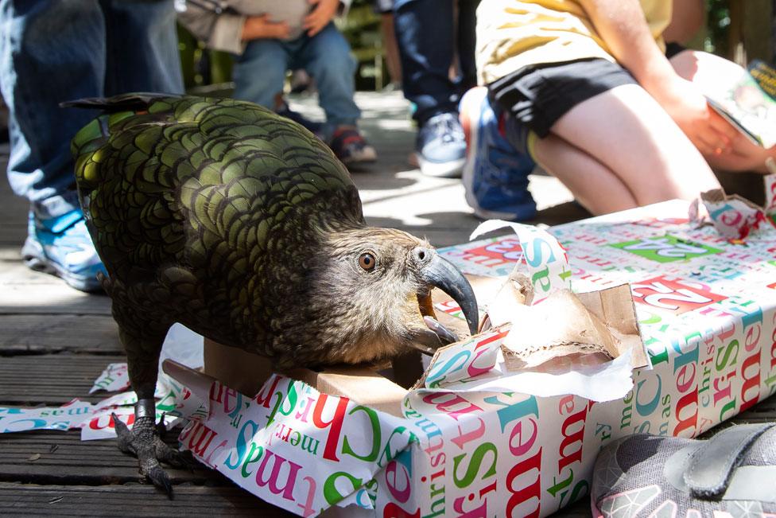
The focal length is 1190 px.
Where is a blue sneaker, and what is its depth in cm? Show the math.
Position in the image: (493, 165)
Endpoints: (469, 90), (510, 219)
Apparent size = sqrt((510 - 469)^2 + (219 - 90)^2) = 135 px
Actual size: about 17.7 cm
Distance = focal length * actual size / apparent size = 1190 * 17.7 / 135 = 156.0 cm
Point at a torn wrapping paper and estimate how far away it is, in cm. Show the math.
Position in the image: (536, 256)
Endpoints: (490, 220), (570, 288)
Apparent size = sqrt((570 - 490)^2 + (288 - 220)^2) = 105 px
Actual size: about 8.3 cm
Distance = focal length * actual size / apparent size = 1190 * 8.3 / 105 = 94.1 cm
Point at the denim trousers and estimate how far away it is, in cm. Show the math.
Position in the image: (310, 59)
Endpoints: (235, 60), (355, 81)
Apparent size = sqrt((355 - 235)^2 + (81 - 60)^2) = 122 px
Actual size: about 20.9 cm
Distance = focal length * actual size / apparent size = 1190 * 20.9 / 122 = 203.9 cm
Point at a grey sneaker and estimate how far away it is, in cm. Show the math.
Position in the image: (441, 146)
Endpoints: (441, 176), (442, 113)
Apparent size = sqrt((442 - 441)^2 + (176 - 113)^2) = 63 px
Actual size: about 10.0 cm
Distance = focal length * actual size / apparent size = 1190 * 10.0 / 63 = 188.9 cm
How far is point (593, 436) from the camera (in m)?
0.89
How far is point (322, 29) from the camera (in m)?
2.06
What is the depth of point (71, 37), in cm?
130.9
